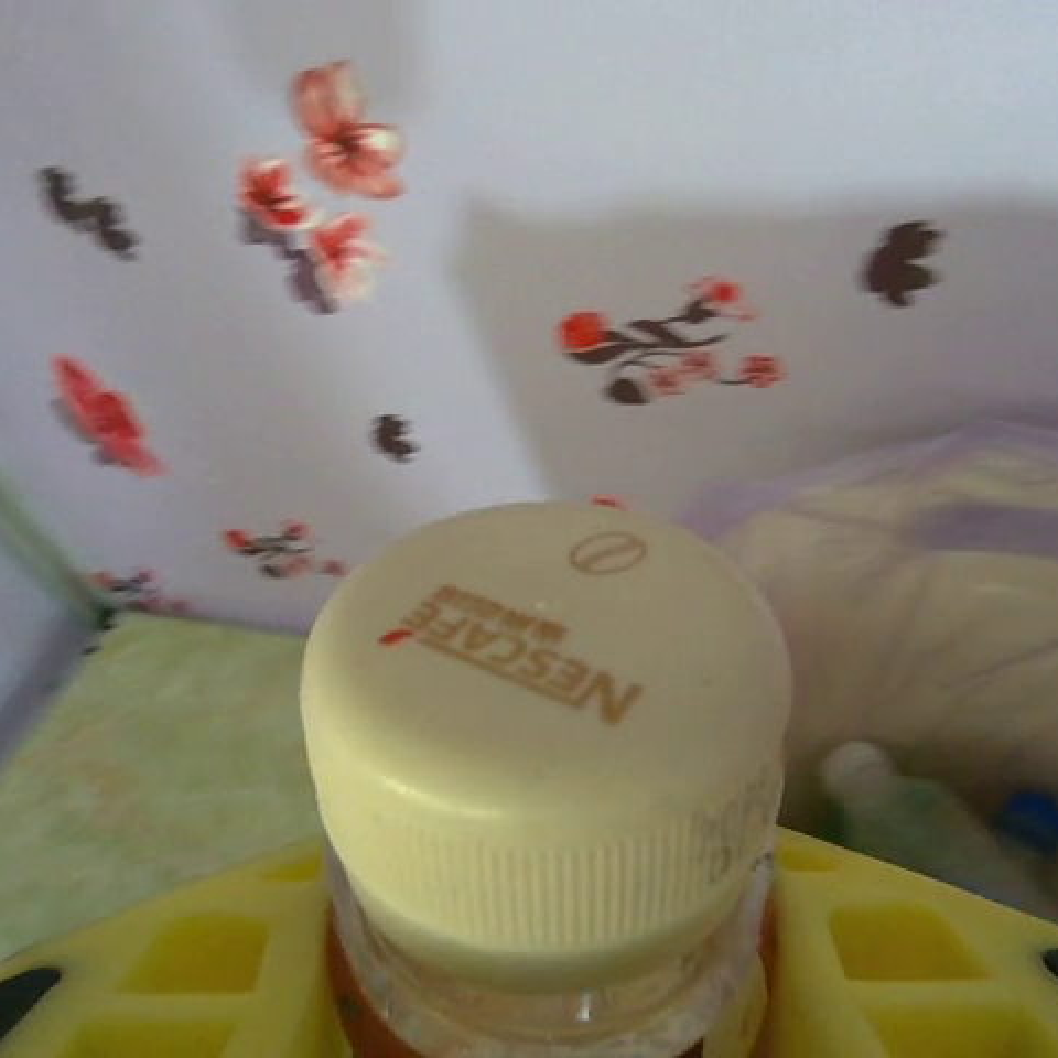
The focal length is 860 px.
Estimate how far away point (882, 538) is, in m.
0.355
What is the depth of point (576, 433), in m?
0.527
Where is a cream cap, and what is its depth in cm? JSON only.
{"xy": [549, 684], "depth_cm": 5.9}
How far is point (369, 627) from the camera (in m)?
0.065
